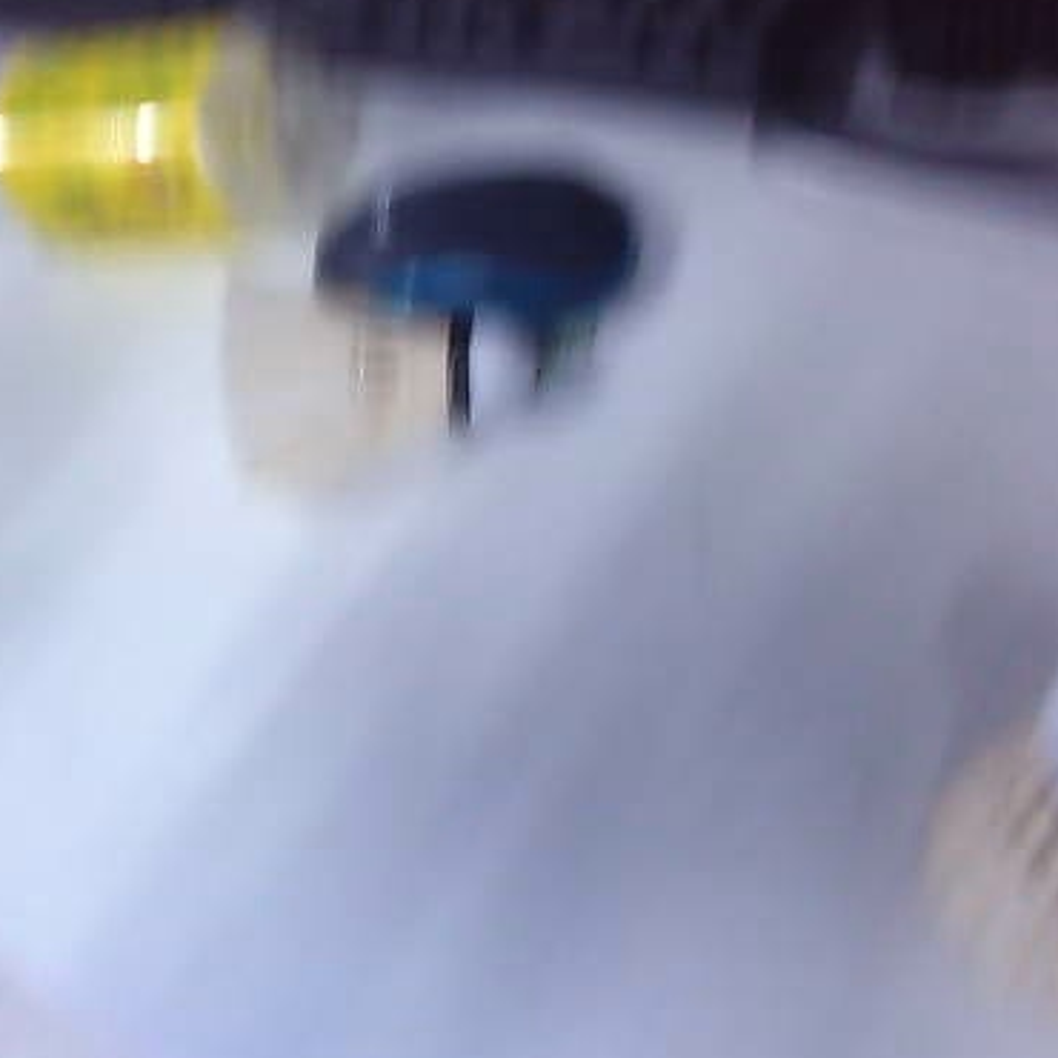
Figure out the length of the blue mouse at (527, 247).
83 mm
Would you say the blue mouse at (527, 247) is wider than 30 mm? Return a boolean.
true
Range to the blue mouse at (527, 247)?
358 mm
